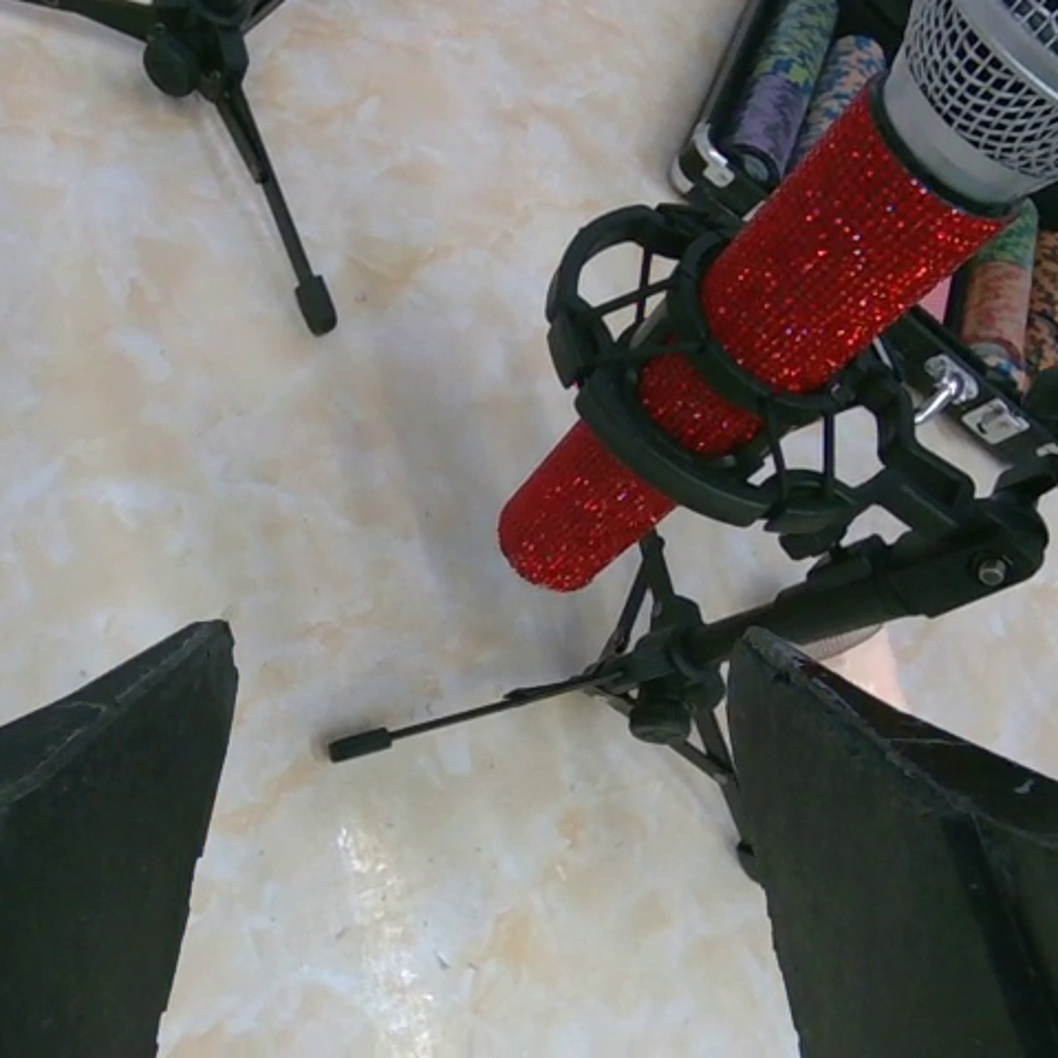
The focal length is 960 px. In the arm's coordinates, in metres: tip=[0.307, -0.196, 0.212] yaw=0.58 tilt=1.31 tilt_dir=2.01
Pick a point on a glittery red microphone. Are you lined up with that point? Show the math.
Glittery red microphone: pixel (959, 133)
Where the gripper would land, going straight down: (198, 803)
Gap right in the image ~ 0.064 m
Gap up in the image ~ 0.085 m
Image right, in the arm's axes = (cos(yaw), sin(yaw)) = (cos(0.58), sin(0.58)) = (0.836, 0.548)
Image up, in the arm's axes = (-sin(yaw), cos(yaw)) = (-0.548, 0.836)
Move = gap right * image right + gap up * image up = 0.064 * (0.836, 0.548) + 0.085 * (-0.548, 0.836) = (0.007, 0.106) m
Target = tip + move = (0.307, -0.196) + (0.007, 0.106) = (0.314, -0.090) m
Distance to move = sqrt(0.007**2 + 0.106**2) = 0.106 m
Lined up (within 0.02 m)? 0.106 >= 0.02, so no
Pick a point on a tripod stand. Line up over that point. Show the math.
Tripod stand: pixel (192, 76)
Where the gripper would land, going straight down: (198, 803)
Gap right in the image ~ -0.042 m
Gap up in the image ~ 0.265 m
Image right, in the arm's axes = (cos(yaw), sin(yaw)) = (cos(0.58), sin(0.58)) = (0.836, 0.548)
Image up, in the arm's axes = (-sin(yaw), cos(yaw)) = (-0.548, 0.836)
Move = gap right * image right + gap up * image up = -0.042 * (0.836, 0.548) + 0.265 * (-0.548, 0.836) = (-0.180, 0.199) m
Target = tip + move = (0.307, -0.196) + (-0.180, 0.199) = (0.127, 0.003) m
Distance to move = sqrt((-0.180)**2 + 0.199**2) = 0.268 m
Already lined up (within 0.02 m)? 0.268 >= 0.02, so no
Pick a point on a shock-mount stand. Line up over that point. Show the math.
Shock-mount stand: pixel (973, 549)
Where the gripper would land, going straight down: (198, 803)
Gap right in the image ~ 0.141 m
Gap up in the image ~ 0.046 m
Image right, in the arm's axes = (cos(yaw), sin(yaw)) = (cos(0.58), sin(0.58)) = (0.836, 0.548)
Image up, in the arm's axes = (-sin(yaw), cos(yaw)) = (-0.548, 0.836)
Move = gap right * image right + gap up * image up = 0.141 * (0.836, 0.548) + 0.046 * (-0.548, 0.836) = (0.093, 0.116) m
Target = tip + move = (0.307, -0.196) + (0.093, 0.116) = (0.400, -0.080) m
Distance to move = sqrt(0.093**2 + 0.116**2) = 0.149 m
Already lined up (within 0.02 m)? 0.149 >= 0.02, so no
